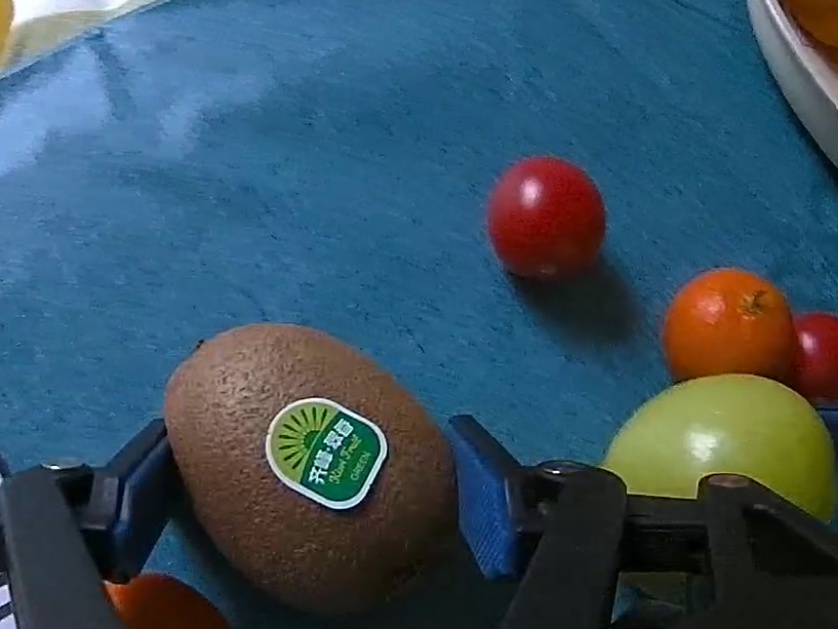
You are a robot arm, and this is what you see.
> Would shifting the kiwi a little to the left in the picture bring it closer to the tomato at pixel (546, 214) there?
(1) yes
(2) no
2
> If I exchange the positions of the kiwi and the tomato at pixel (546, 214), which way does the kiwi travel in this photo, right or left?
(1) right
(2) left
1
> Suppose a sheet of paper hides the photo's left half. Would most of the blue cloth at pixel (289, 141) be hidden?
(1) no
(2) yes
2
